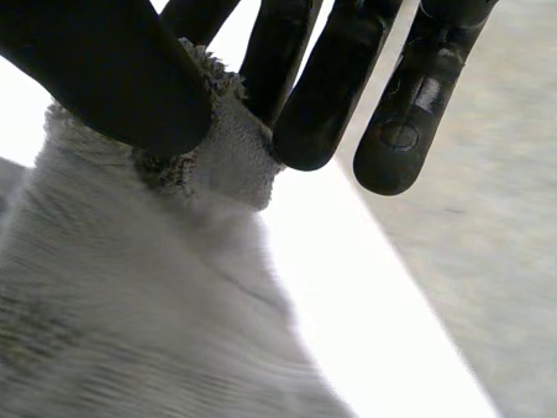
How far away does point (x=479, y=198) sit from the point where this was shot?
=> 0.658 metres.
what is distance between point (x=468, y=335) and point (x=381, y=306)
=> 0.133 metres.
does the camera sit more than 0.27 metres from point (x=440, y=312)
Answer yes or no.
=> Yes.
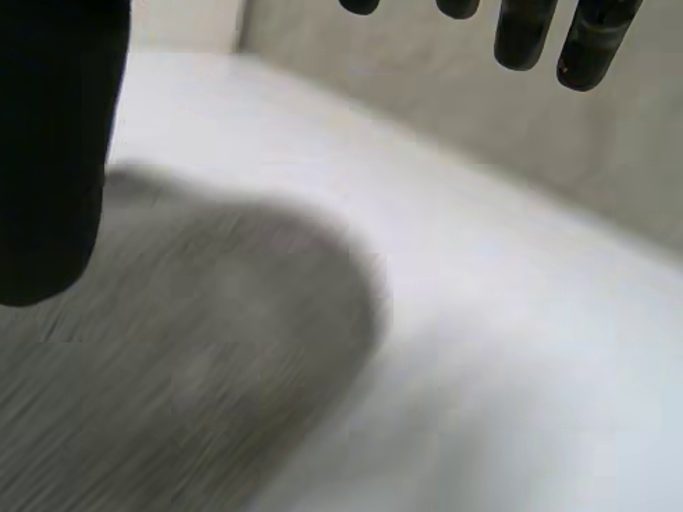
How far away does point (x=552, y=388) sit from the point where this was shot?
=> 0.363 metres.
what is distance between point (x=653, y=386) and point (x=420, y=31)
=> 0.509 metres.
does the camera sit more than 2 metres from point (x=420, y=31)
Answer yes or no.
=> No.
